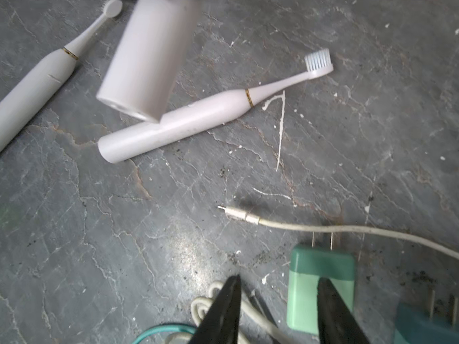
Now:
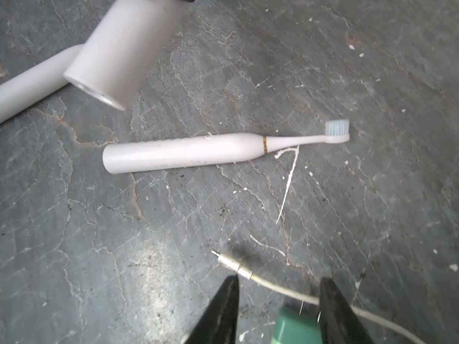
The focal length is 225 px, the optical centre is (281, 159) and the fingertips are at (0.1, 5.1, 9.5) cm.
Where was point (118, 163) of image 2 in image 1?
[115, 151]
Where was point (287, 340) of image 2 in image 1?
[303, 269]
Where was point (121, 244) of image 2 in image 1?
[137, 225]
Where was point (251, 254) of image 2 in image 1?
[258, 205]
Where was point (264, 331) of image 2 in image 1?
[284, 270]
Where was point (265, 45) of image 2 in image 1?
[231, 1]
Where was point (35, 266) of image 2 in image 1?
[68, 261]
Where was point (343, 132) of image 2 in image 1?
[325, 62]
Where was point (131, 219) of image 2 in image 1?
[141, 201]
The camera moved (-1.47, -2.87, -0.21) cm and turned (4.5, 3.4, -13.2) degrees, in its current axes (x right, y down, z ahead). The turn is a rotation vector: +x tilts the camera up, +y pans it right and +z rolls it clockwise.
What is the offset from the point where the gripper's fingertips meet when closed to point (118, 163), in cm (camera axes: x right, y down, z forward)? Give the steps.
Match in image 1: (115, 151)
Lens distortion: small
With the camera's turn undone = (115, 151) rotated by (-4.5, -3.4, 13.2) degrees = (99, 128)
Parallax in y = 128 - 163 = -35 px
Pixels from centre = 128 - 159 = -31 px
Depth = (focal length · move down - pixels from centre · move ahead) / parallax = (225 · (-2.87) - (-31) · (-0.21)) / (-35) = (-645.75 - 6.51) / (-35) = -652.26 / (-35) = 18.6 cm
Right of the camera = (x - centre x) · depth / focal length = (118 - 281) · 18.6 / 225 = -13.5 cm
Down from the camera = (y - centre y) · depth / focal length = (163 - 159) · 18.6 / 225 = 0.3 cm
Offset = (right, down, depth) - fingertips = (-13.5, 0.3, 18.6) - (0.1, 5.1, 9.5) = (-13.6, -4.8, 9.1) cm
Between the fingers? no
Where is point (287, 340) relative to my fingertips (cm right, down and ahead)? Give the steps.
Match in image 1: (303, 269)
Lens distortion: small, but non-square pixels can throw off triangulation
Depth by eye ≈ 14.2 cm
Right of the camera ≈ 0.4 cm
Down from the camera ≈ 10.7 cm
Offset = (right, down, depth) - fingertips = (0.4, 10.7, 14.2) - (0.1, 5.1, 9.5) = (0.3, 5.6, 4.7) cm
Between the fingers? no
